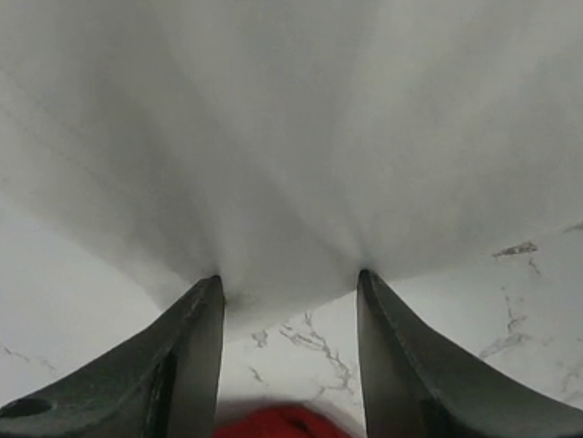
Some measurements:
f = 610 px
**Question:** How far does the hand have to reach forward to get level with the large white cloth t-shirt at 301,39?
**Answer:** 15 mm

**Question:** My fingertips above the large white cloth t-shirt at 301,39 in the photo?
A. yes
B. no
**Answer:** B

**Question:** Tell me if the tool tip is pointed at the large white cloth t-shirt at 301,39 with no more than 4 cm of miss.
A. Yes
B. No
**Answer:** B

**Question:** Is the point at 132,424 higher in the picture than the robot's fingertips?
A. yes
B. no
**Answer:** B

